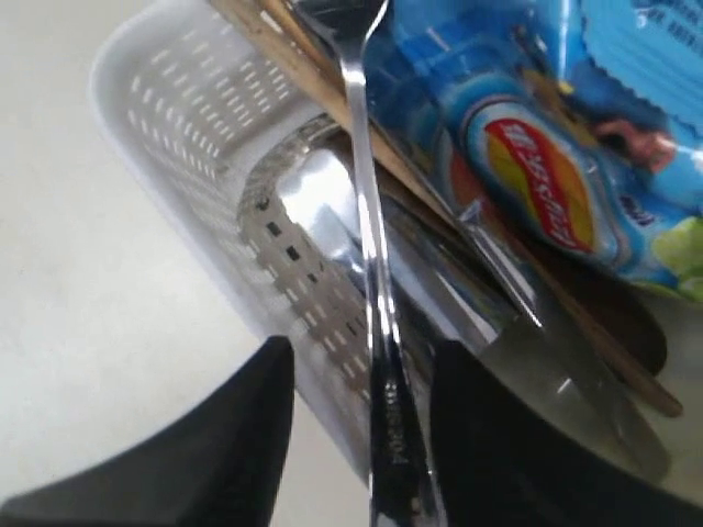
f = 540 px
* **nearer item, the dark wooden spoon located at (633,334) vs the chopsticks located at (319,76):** chopsticks
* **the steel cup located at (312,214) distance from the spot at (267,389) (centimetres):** 7
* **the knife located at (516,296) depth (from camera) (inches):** 6
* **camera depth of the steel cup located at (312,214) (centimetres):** 16
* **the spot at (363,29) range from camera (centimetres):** 13
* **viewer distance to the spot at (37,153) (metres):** 0.21
